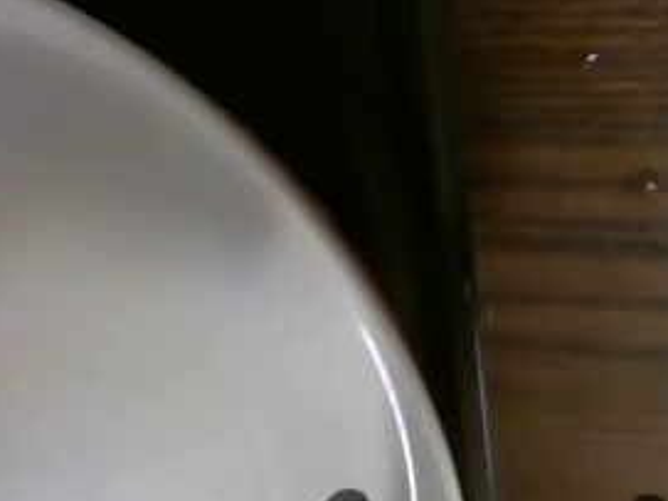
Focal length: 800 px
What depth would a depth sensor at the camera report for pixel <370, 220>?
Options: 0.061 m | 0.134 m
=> 0.134 m
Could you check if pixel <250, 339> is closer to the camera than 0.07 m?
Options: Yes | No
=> No
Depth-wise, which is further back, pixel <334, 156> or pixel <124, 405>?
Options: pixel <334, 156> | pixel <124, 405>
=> pixel <124, 405>
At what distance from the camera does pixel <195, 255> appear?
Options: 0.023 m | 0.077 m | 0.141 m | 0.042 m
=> 0.141 m
